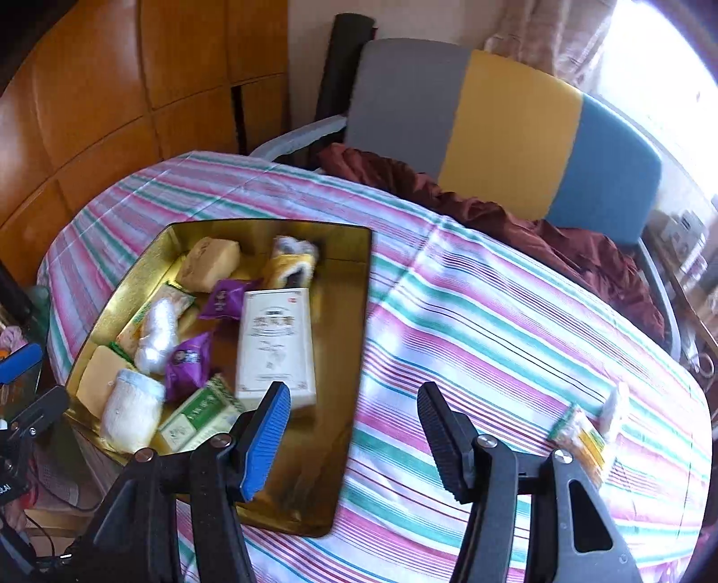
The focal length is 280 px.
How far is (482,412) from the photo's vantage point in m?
0.219

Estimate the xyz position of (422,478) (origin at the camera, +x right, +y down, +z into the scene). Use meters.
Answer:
(0.055, 0.130, 0.185)

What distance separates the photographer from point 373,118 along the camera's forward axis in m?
0.785

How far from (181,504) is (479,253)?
44.4cm

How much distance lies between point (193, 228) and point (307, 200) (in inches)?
7.26

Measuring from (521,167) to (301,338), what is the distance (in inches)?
33.67

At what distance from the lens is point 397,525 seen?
0.161 metres

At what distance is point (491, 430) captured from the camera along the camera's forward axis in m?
0.209

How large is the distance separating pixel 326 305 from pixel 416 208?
235mm

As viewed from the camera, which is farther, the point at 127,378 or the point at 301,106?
the point at 301,106

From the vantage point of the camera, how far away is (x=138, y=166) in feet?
2.077

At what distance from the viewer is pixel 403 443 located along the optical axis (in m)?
0.202

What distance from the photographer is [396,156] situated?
0.833m

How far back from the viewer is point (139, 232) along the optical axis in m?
0.374

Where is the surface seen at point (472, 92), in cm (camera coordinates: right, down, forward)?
(36.5, -67.7, 58.3)

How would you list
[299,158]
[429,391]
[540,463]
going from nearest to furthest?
[540,463], [429,391], [299,158]

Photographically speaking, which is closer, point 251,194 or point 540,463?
point 540,463
